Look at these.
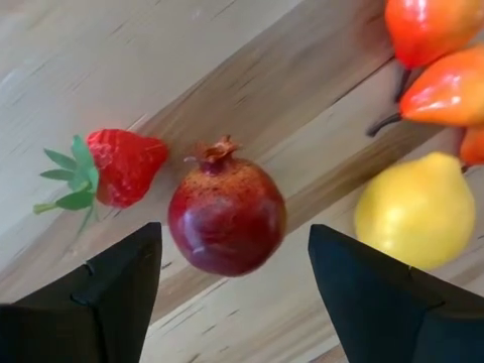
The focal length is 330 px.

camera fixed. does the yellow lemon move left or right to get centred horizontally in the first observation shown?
Left.

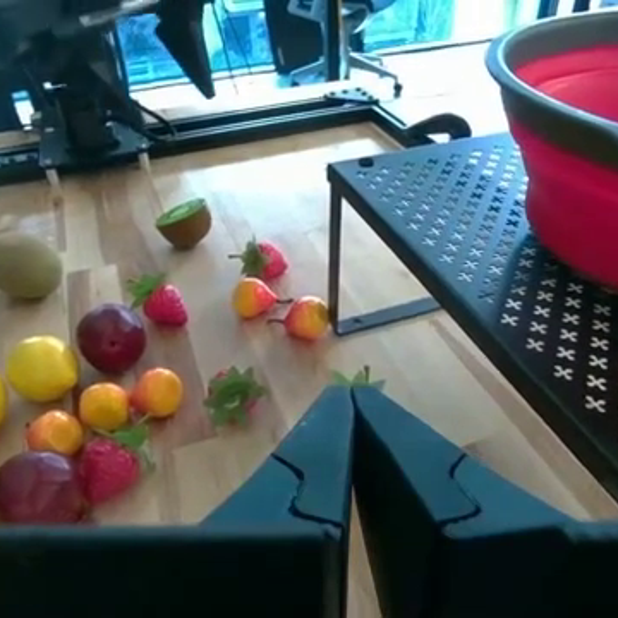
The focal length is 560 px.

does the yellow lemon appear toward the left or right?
Left.

